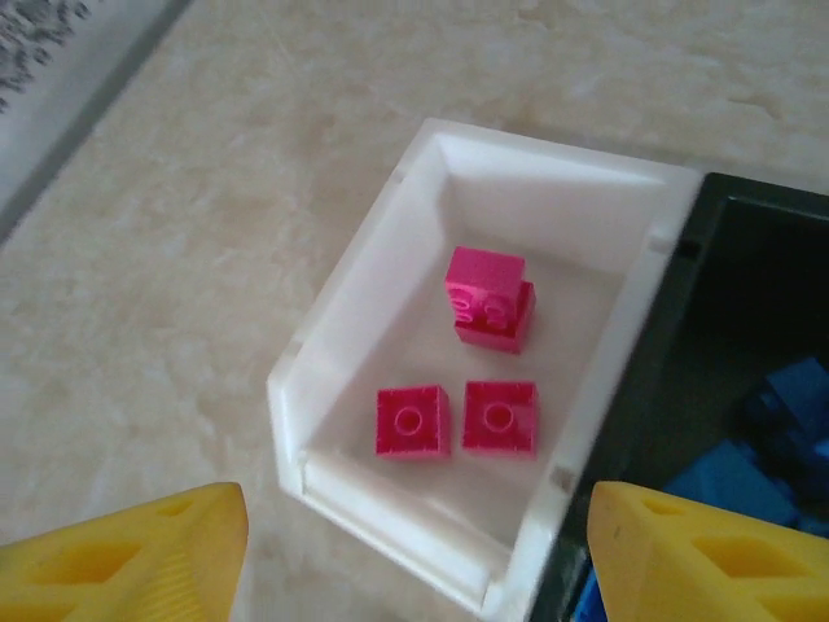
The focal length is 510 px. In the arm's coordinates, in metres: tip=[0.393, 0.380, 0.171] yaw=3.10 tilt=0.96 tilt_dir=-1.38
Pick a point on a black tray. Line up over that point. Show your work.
Black tray: pixel (758, 292)
Going straight down, the gripper lands at: (512, 543)
Error right in the image ≈ 0.110 m
Error up in the image ≈ 0.094 m
Image right, in the arm's axes = (cos(yaw), sin(yaw)) = (cos(3.10), sin(3.10)) = (-0.999, 0.042)
Image up, in the arm's axes = (-sin(yaw), cos(yaw)) = (-0.042, -0.999)
Move = error right * image right + error up * image up = 0.110 * (-0.999, 0.042) + 0.094 * (-0.042, -0.999) = (-0.114, -0.089) m
Goal = tip + move = (0.393, 0.380) + (-0.114, -0.089) = (0.279, 0.291) m
Distance to move = sqrt((-0.114)^2 + (-0.089)^2) = 0.145 m
Lined up before the move (within 0.02 m)? 0.145 >= 0.02, so no
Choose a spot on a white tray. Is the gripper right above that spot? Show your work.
White tray: pixel (340, 340)
Going straight down, the gripper lands at: (512, 543)
Error right in the image ≈ -0.064 m
Error up in the image ≈ 0.081 m
Image right, in the arm's axes = (cos(yaw), sin(yaw)) = (cos(3.10), sin(3.10)) = (-0.999, 0.042)
Image up, in the arm's axes = (-sin(yaw), cos(yaw)) = (-0.042, -0.999)
Move = error right * image right + error up * image up = -0.064 * (-0.999, 0.042) + 0.081 * (-0.042, -0.999) = (0.061, -0.084) m
Goal = tip + move = (0.393, 0.380) + (0.061, -0.084) = (0.454, 0.296) m
Distance to move = sqrt(0.061^2 + (-0.084)^2) = 0.104 m
Lined up (within 0.02 m)? 0.104 >= 0.02, so no
